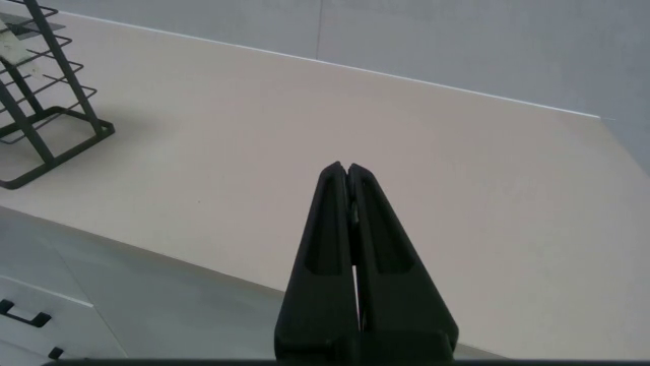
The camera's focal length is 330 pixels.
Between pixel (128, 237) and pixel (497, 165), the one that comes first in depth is pixel (128, 237).
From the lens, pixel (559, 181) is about forty-five centimetres away.
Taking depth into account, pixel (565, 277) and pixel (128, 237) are forty-six centimetres apart.
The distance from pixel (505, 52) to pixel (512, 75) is five centimetres.
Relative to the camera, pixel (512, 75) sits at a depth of sixty-nine centimetres.
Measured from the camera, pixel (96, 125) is forty-four centimetres away.
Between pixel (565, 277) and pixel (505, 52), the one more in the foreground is pixel (565, 277).
